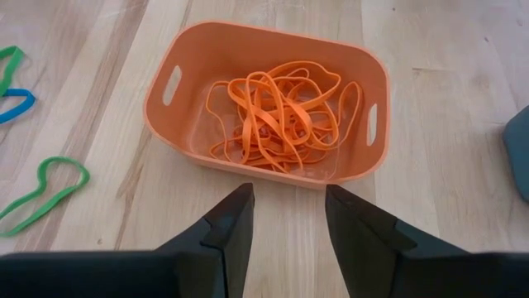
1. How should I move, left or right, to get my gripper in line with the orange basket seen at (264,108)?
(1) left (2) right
1
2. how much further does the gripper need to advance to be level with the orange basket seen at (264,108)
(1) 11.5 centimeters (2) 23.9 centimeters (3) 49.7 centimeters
1
